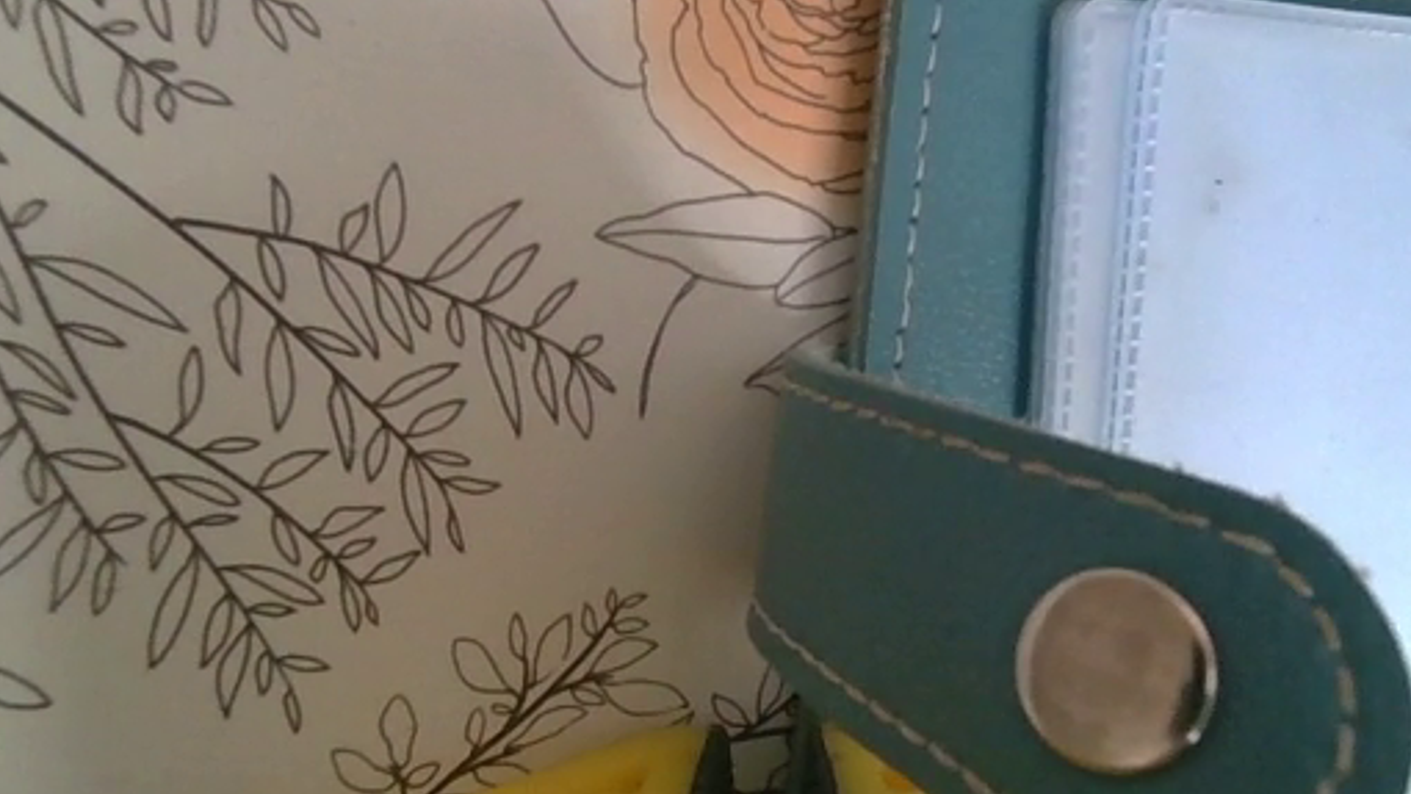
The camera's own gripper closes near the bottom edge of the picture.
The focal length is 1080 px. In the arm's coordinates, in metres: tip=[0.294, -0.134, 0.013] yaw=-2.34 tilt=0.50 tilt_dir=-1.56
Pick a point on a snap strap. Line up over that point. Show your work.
Snap strap: pixel (1116, 670)
Going straight down, the gripper lands at: (759, 762)
Error right in the picture: about -0.001 m
Error up in the picture: about 0.025 m
Picture right, in the arm's axes = (cos(yaw), sin(yaw)) = (cos(-2.34), sin(-2.34)) = (-0.696, -0.718)
Picture up, in the arm's axes = (-sin(yaw), cos(yaw)) = (0.718, -0.696)
Move = error right * picture right + error up * picture up = -0.001 * (-0.696, -0.718) + 0.025 * (0.718, -0.696) = (0.019, -0.017) m
Goal = tip + move = (0.294, -0.134) + (0.019, -0.017) = (0.313, -0.151) m
Length of the move = sqrt(0.019^2 + (-0.017)^2) = 0.025 m
Lined up to begin with (within 0.02 m)? 0.025 >= 0.02, so no
